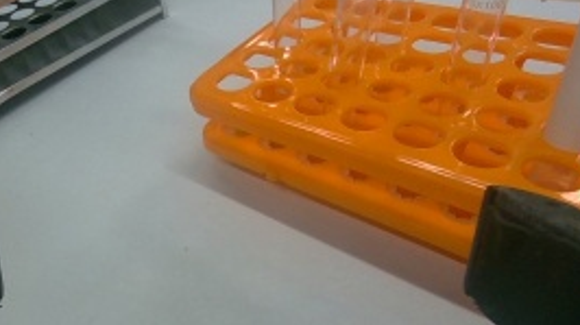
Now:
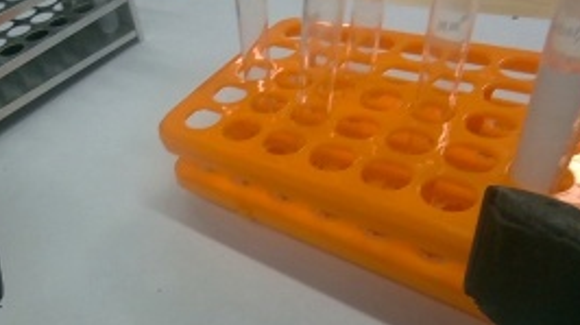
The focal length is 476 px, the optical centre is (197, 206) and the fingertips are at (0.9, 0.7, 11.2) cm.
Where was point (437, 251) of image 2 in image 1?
[468, 209]
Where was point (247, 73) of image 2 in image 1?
[278, 41]
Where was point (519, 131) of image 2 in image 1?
[552, 96]
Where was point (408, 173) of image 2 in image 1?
[441, 132]
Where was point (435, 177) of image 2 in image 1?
[467, 136]
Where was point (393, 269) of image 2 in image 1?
[421, 229]
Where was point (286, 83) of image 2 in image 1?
[317, 52]
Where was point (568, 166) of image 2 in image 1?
out of view
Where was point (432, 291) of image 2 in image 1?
[461, 251]
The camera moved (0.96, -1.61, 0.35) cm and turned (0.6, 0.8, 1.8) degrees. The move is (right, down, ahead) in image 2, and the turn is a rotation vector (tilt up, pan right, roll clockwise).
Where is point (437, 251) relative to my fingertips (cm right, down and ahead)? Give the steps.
In image 1: (468, 209)
Lens distortion: small
With the camera's turn undone = (468, 209) rotated by (-0.6, -0.8, -1.8) degrees = (459, 206)
Parallax in y = 206 - 251 = -45 px
Pixels from centre = 206 - 206 = 0 px
Depth = (focal length · move down - pixels from centre · move ahead) / parallax = (476 · (-1.61) - 0 · 0.35) / (-45) = (-766.36 - 0) / (-45) = -766.36 / (-45) = 17.0 cm
Right of the camera = (x - centre x) · depth / focal length = (437 - 197) · 17.0 / 476 = 8.6 cm
Down from the camera = (y - centre y) · depth / focal length = (251 - 206) · 17.0 / 476 = 1.6 cm
Offset = (right, down, depth) - fingertips = (8.6, 1.6, 17.0) - (0.9, 0.7, 11.2) = (7.7, 0.9, 5.8) cm
If I closed now, would that point be between the fingertips? no
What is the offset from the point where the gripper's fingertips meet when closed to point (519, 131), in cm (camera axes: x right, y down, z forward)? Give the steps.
In image 1: (552, 96)
Lens distortion: small
With the camera's turn undone = (552, 96) rotated by (-0.6, -0.8, -1.8) degrees = (537, 91)
Parallax in y = 91 - 131 = -40 px
Pixels from centre = 91 - 206 = -115 px
Depth = (focal length · move down - pixels from centre · move ahead) / parallax = (476 · (-1.61) - (-115) · 0.35) / (-40) = (-766.36 - (-40.25)) / (-40) = -726.11 / (-40) = 18.2 cm
Right of the camera ≈ 12.5 cm
Down from the camera ≈ -2.9 cm
Offset = (right, down, depth) - fingertips = (12.5, -2.9, 18.2) - (0.9, 0.7, 11.2) = (11.6, -3.6, 7.0) cm
If I closed now, would that point be between the fingertips? no
